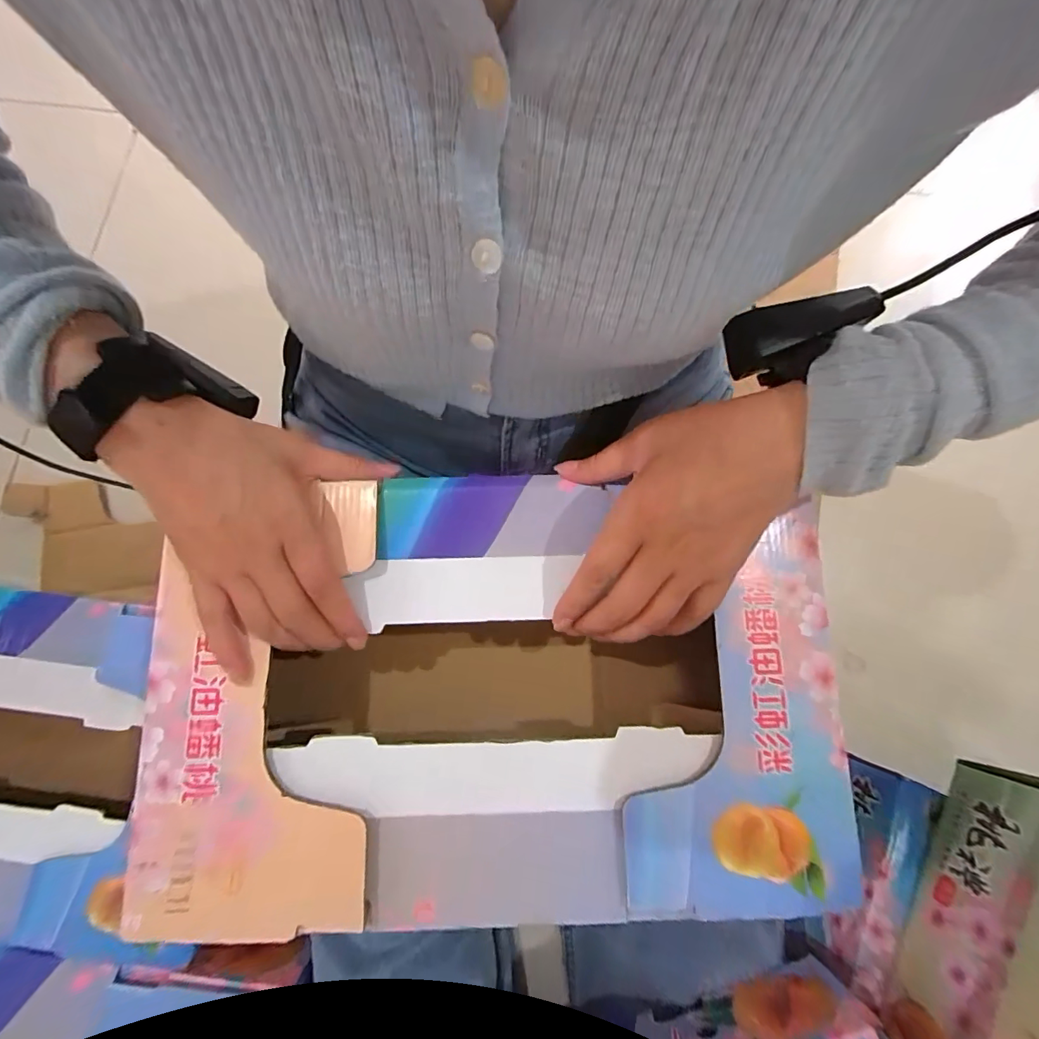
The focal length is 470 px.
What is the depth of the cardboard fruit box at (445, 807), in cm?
31.3
